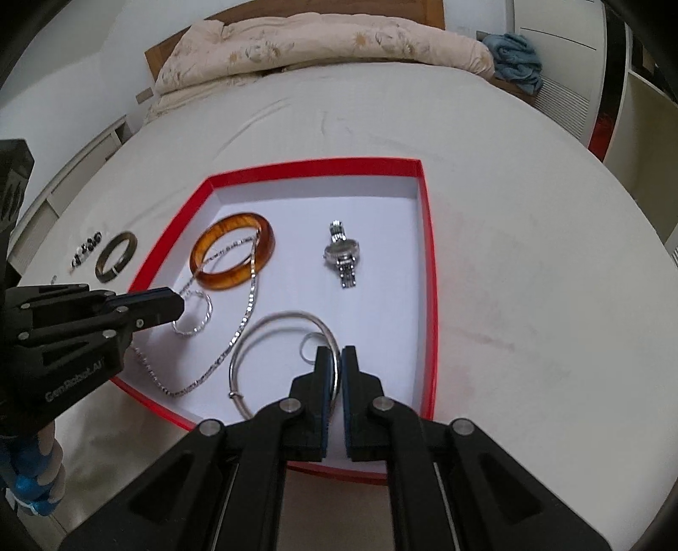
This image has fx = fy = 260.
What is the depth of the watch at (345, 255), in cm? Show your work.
True size ≈ 2.3 cm
Edges: (324, 252), (359, 257)
Apparent size = √((359 - 324)² + (257 - 252)²) = 35 px
Distance from the camera = focal length · true size / apparent size = 260 · 2.3 / 35 = 17.1 cm
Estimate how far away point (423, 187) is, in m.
0.16
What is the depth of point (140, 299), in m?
0.12
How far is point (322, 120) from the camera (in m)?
0.36
